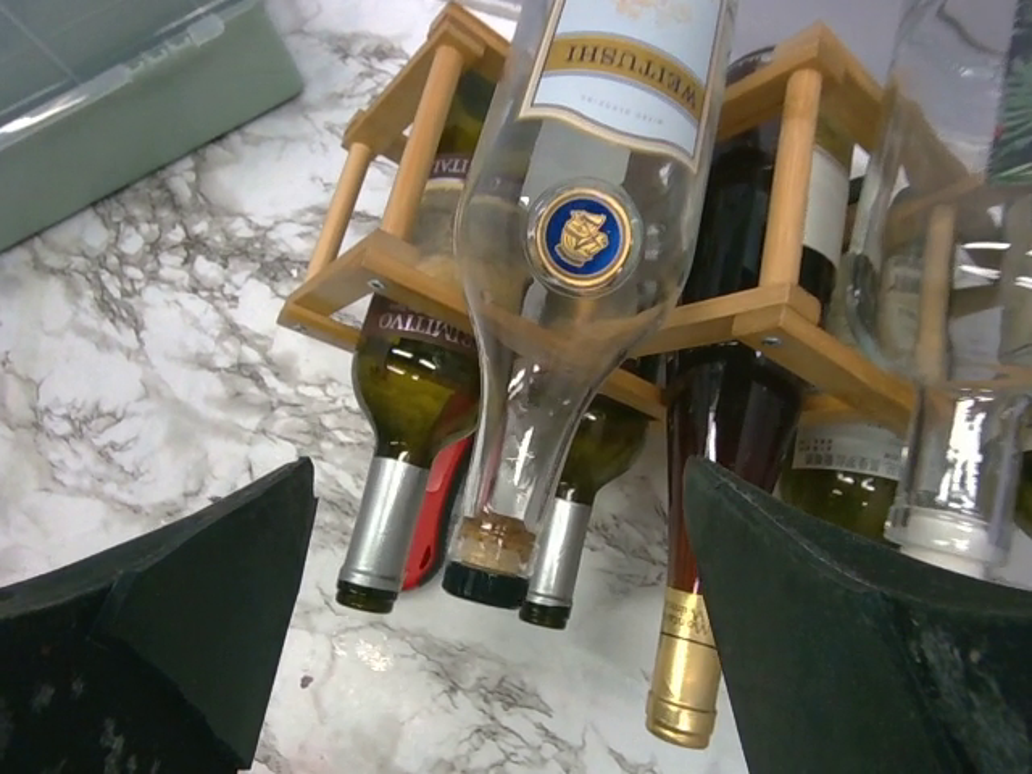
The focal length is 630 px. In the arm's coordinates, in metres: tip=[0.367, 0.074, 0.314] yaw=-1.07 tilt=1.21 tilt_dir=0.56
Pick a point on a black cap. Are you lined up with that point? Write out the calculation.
Black cap: at (495, 589)
Going straight down, the gripper lands at: (533, 515)
Error right in the picture ~ -0.012 m
Error up in the picture ~ -0.023 m
Picture right, in the arm's axes = (cos(yaw), sin(yaw)) = (cos(-1.07), sin(-1.07)) = (0.480, -0.877)
Picture up, in the arm's axes = (-sin(yaw), cos(yaw)) = (0.877, 0.480)
Move = error right * picture right + error up * picture up = -0.012 * (0.480, -0.877) + (-0.023) * (0.877, 0.480) = (-0.026, -0.001) m
Goal = tip + move = (0.367, 0.074) + (-0.026, -0.001) = (0.341, 0.073) m
Distance to move = sqrt((-0.026)**2 + (-0.001)**2) = 0.026 m
Lined up (within 0.02 m)? 0.026 >= 0.02, so no
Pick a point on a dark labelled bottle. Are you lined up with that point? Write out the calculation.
Dark labelled bottle: at (607, 444)
Going straight down, the gripper lands at: (533, 515)
Error right in the picture ~ 0.024 m
Error up in the picture ~ 0.058 m
Picture right, in the arm's axes = (cos(yaw), sin(yaw)) = (cos(-1.07), sin(-1.07)) = (0.480, -0.877)
Picture up, in the arm's axes = (-sin(yaw), cos(yaw)) = (0.877, 0.480)
Move = error right * picture right + error up * picture up = 0.024 * (0.480, -0.877) + 0.058 * (0.877, 0.480) = (0.062, 0.007) m
Goal = tip + move = (0.367, 0.074) + (0.062, 0.007) = (0.429, 0.081) m
Distance to move = sqrt(0.062**2 + 0.007**2) = 0.062 m
Lined up (within 0.02 m)? 0.062 >= 0.02, so no
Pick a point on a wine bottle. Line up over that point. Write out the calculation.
Wine bottle: at (578, 224)
Going straight down, the gripper lands at: (533, 515)
Error right in the picture ~ 0.021 m
Error up in the picture ~ 0.082 m
Picture right, in the arm's axes = (cos(yaw), sin(yaw)) = (cos(-1.07), sin(-1.07)) = (0.480, -0.877)
Picture up, in the arm's axes = (-sin(yaw), cos(yaw)) = (0.877, 0.480)
Move = error right * picture right + error up * picture up = 0.021 * (0.480, -0.877) + 0.082 * (0.877, 0.480) = (0.082, 0.021) m
Goal = tip + move = (0.367, 0.074) + (0.082, 0.021) = (0.449, 0.095) m
Distance to move = sqrt(0.082**2 + 0.021**2) = 0.085 m
Lined up before moving (within 0.02 m)? 0.085 >= 0.02, so no
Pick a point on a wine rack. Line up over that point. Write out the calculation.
Wine rack: at (815, 79)
Going straight down, the gripper lands at: (533, 515)
Error right in the picture ~ 0.112 m
Error up in the picture ~ 0.159 m
Picture right, in the arm's axes = (cos(yaw), sin(yaw)) = (cos(-1.07), sin(-1.07)) = (0.480, -0.877)
Picture up, in the arm's axes = (-sin(yaw), cos(yaw)) = (0.877, 0.480)
Move = error right * picture right + error up * picture up = 0.112 * (0.480, -0.877) + 0.159 * (0.877, 0.480) = (0.193, -0.022) m
Goal = tip + move = (0.367, 0.074) + (0.193, -0.022) = (0.560, 0.052) m
Distance to move = sqrt(0.193**2 + (-0.022)**2) = 0.194 m
Lined up before moving (within 0.02 m)? 0.194 >= 0.02, so no
